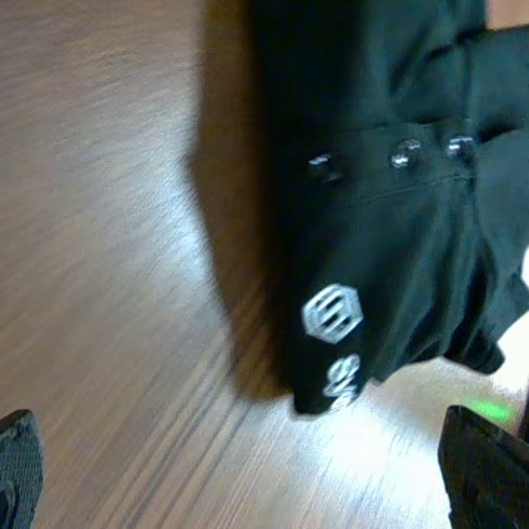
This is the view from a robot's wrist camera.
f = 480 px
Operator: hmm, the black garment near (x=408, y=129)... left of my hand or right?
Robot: Right.
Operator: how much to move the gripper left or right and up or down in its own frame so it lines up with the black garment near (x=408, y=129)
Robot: Right: 68 mm, up: 35 mm.
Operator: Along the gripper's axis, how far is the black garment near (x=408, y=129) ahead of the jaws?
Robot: 130 mm.
